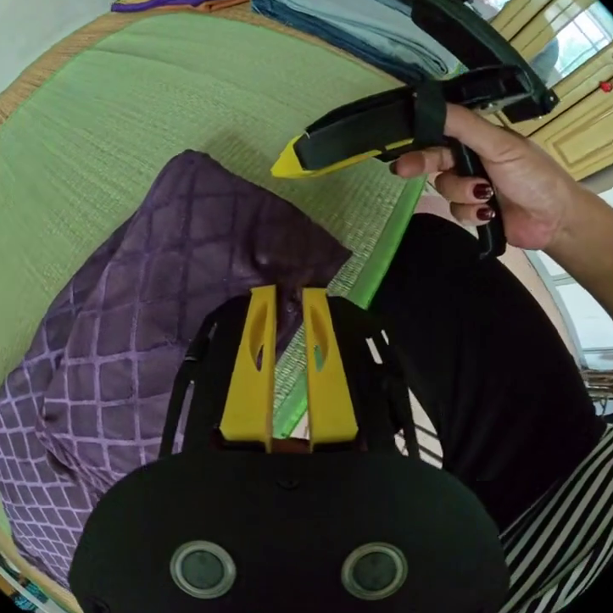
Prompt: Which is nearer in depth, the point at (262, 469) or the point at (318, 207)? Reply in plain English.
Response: The point at (262, 469), by the look of it.

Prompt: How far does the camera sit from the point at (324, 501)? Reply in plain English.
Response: That's 4.3 cm.

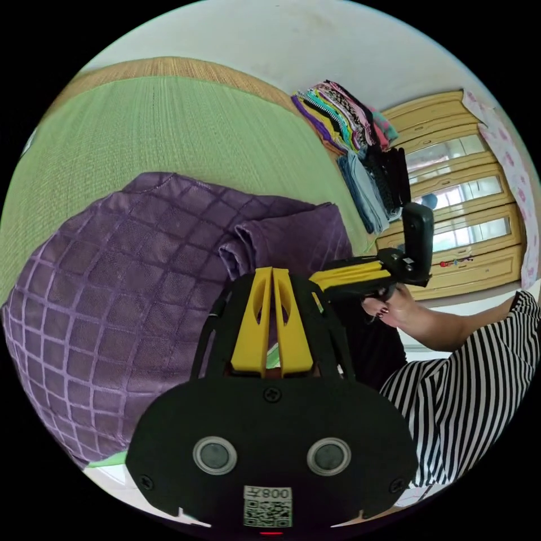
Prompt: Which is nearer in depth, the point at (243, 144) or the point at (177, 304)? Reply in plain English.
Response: The point at (177, 304), by the look of it.

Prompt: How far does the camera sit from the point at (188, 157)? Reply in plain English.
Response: That's 17.8 cm.

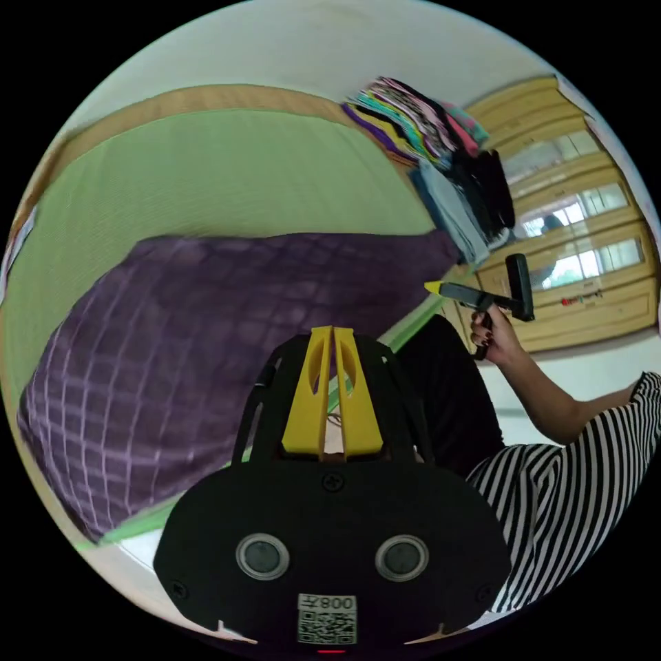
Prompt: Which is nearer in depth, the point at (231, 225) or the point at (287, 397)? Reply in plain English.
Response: The point at (287, 397), by the look of it.

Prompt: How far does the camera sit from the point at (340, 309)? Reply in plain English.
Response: That's 25.6 cm.

